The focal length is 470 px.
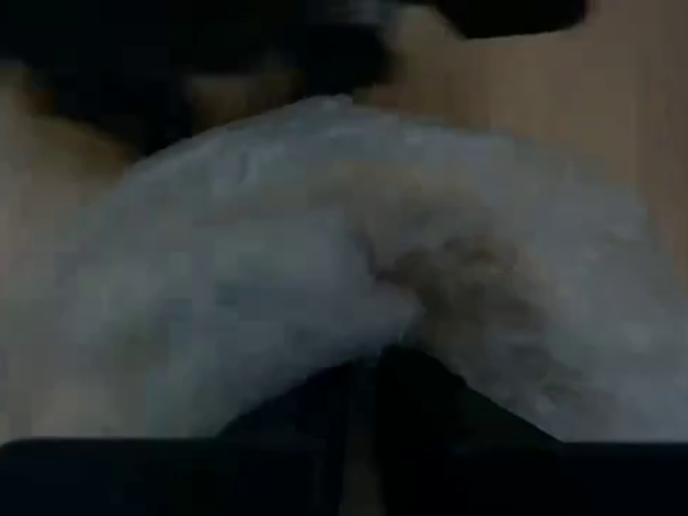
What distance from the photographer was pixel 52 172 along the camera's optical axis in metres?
0.171

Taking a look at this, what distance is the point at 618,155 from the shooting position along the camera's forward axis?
21.4 centimetres

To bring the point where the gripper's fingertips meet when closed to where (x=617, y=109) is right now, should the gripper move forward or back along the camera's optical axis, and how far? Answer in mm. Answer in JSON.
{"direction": "forward", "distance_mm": 106}

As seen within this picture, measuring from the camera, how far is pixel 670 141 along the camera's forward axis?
0.718 ft

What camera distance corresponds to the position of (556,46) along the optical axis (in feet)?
0.692

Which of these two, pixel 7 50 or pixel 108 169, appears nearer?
pixel 7 50

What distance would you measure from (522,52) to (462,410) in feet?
0.625

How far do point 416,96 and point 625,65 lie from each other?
9.9 cm

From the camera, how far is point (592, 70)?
0.214m

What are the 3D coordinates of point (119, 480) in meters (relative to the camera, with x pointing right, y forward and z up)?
(-0.017, 0.033, -0.017)

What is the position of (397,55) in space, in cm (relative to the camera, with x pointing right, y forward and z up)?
(2.2, 19.7, 8.5)

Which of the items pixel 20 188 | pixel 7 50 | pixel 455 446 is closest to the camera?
pixel 455 446

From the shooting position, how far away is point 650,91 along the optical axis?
8.58 inches

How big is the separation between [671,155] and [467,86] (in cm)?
9.9

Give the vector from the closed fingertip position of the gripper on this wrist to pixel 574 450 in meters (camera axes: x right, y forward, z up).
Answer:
(0.015, -0.073, 0.004)

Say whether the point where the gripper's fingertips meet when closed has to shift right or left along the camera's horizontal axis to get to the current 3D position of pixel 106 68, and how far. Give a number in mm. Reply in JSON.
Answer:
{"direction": "left", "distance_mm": 66}

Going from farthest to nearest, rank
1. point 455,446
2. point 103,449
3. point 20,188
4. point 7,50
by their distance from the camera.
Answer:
point 20,188 > point 7,50 > point 455,446 > point 103,449

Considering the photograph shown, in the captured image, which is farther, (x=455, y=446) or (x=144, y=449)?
(x=455, y=446)

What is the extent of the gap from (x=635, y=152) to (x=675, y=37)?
0.182ft

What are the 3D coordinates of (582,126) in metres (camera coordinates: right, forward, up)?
(0.104, 0.212, 0.058)

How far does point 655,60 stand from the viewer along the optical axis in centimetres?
21.8

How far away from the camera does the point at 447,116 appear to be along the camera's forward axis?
0.655 ft

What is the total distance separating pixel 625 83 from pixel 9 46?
0.236 m

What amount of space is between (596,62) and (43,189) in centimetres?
24.0

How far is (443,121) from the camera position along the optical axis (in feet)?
0.654

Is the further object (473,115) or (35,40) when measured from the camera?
(473,115)

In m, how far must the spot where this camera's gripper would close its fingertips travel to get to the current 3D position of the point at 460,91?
0.137
